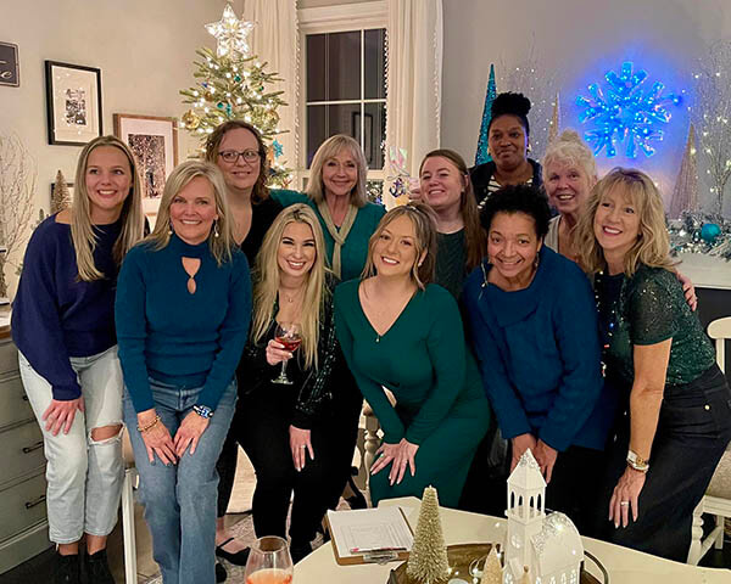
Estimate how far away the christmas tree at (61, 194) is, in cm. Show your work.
Endpoints: (60, 170), (56, 213)
Real size ~ 27.3 cm
Apparent size = sqrt((60 - 56)**2 + (213 - 170)**2) = 43 px
Focal length ~ 700 px
Depth = focal length * real size / apparent size = 700 * 27.3 / 43 = 444.4 cm
